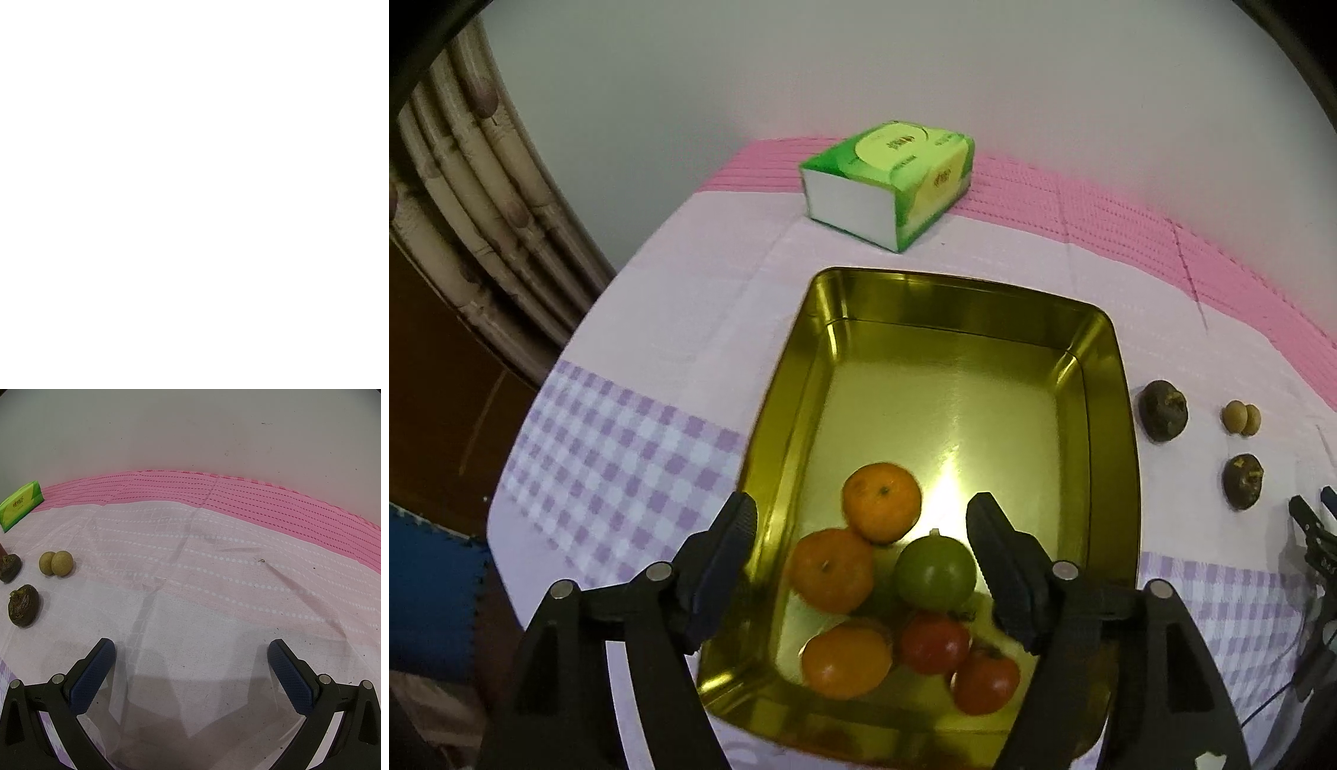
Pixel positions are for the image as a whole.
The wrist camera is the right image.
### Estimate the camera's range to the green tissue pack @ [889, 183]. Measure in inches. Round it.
9 in

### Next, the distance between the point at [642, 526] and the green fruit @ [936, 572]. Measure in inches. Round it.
7 in

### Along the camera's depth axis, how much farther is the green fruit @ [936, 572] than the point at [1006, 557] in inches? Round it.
2 in

